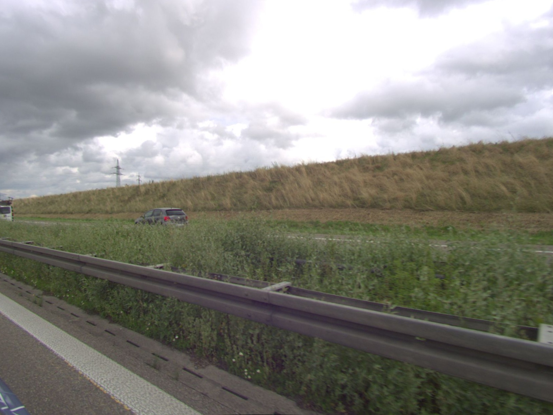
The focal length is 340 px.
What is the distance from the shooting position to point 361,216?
23.1 metres

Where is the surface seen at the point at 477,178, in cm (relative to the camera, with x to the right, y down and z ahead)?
(1211, -168, 2125)

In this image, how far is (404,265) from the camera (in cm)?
371

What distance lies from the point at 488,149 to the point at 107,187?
60.3 m

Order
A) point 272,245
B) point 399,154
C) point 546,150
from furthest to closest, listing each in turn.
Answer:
point 399,154 > point 546,150 > point 272,245

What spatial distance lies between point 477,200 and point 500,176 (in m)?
2.45

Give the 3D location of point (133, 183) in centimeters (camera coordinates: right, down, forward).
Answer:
(-2319, -375, 5516)

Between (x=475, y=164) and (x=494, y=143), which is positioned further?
(x=494, y=143)

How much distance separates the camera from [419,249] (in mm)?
3767

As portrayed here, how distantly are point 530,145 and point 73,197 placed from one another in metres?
73.5

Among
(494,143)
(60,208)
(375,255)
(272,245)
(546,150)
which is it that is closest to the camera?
(375,255)

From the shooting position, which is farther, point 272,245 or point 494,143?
point 494,143

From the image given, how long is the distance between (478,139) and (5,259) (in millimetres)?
27335

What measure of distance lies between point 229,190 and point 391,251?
106 feet

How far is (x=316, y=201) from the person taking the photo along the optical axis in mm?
26551

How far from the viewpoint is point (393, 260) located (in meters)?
4.38

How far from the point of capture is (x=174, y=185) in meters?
45.9

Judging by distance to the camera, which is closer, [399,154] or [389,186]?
[389,186]

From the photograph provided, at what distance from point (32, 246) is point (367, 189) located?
69.5 feet

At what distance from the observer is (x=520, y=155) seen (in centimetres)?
2142

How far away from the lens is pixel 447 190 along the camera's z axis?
21.3m

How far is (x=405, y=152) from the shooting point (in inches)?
1116

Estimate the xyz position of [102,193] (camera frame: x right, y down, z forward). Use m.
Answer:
(-30.47, -2.35, 59.06)
